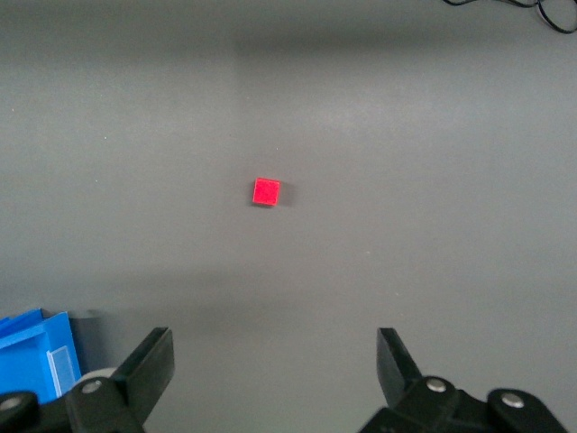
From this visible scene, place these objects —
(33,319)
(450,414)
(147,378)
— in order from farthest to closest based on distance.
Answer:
(33,319), (147,378), (450,414)

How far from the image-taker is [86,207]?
0.56 m

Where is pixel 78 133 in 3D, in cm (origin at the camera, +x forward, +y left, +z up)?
(54.4, 33.3, 13.3)

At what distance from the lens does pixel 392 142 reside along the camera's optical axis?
0.55m

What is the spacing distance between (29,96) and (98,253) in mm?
264

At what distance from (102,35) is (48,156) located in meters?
0.21

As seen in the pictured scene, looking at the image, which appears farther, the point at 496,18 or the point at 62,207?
the point at 62,207

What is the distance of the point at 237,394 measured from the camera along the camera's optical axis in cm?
60.9

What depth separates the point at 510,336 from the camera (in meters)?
0.59

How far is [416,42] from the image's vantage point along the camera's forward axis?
0.52m

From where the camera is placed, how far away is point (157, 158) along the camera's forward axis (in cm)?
54.9

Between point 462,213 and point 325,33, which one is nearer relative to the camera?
point 325,33

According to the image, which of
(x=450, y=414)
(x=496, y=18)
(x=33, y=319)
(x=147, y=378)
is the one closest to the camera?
(x=450, y=414)

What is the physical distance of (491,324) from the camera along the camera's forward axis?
0.59 meters

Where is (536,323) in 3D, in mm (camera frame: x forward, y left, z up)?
(588, -419, -180)

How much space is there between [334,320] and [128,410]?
528 millimetres

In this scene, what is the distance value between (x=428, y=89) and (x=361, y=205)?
204 mm

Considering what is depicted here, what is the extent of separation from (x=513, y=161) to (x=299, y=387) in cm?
51.6

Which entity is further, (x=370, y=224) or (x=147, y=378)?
(x=370, y=224)

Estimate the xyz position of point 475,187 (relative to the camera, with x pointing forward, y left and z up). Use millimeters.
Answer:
(554, -295, 49)

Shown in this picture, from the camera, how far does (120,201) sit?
55.9 centimetres

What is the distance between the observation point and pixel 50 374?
52.4 centimetres

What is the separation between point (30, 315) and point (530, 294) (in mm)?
824
